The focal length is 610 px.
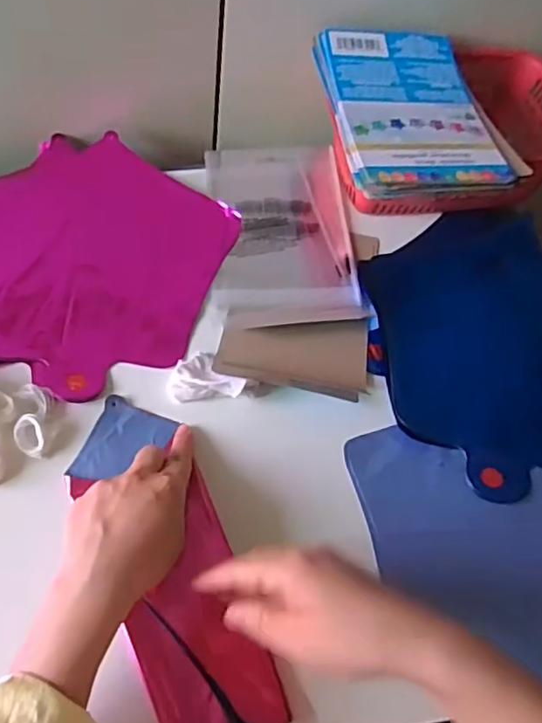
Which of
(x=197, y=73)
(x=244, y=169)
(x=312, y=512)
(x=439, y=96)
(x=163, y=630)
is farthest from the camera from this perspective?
(x=197, y=73)

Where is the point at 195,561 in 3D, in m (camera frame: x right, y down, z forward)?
(-0.052, 0.134, 0.403)

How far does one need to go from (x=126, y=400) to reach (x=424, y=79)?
1.210 feet

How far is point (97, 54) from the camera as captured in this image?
2.211ft

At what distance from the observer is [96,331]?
0.486 metres

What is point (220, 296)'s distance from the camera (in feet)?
1.703

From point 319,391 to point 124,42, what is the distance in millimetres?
466

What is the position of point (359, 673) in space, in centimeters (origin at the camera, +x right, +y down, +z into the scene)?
(4.2, 15.3, 29.6)

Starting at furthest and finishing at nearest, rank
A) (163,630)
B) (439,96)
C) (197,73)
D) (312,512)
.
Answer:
(197,73) > (439,96) > (312,512) > (163,630)

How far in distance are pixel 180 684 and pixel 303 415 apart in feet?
0.675

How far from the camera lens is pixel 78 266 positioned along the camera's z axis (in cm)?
51.4

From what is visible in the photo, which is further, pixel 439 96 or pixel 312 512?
pixel 439 96

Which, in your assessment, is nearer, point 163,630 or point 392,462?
point 163,630

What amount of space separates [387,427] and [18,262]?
1.086ft

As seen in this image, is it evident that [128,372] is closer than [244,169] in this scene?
Yes

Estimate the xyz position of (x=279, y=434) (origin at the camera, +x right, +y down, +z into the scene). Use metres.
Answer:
(0.005, 0.056, 0.465)

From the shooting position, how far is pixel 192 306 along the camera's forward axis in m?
0.510

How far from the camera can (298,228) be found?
56.5cm

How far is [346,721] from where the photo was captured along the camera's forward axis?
1.247ft

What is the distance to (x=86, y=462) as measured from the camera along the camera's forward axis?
0.432 metres

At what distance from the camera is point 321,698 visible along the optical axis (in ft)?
1.267

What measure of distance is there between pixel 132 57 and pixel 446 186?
411 mm

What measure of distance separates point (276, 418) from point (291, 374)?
41 millimetres
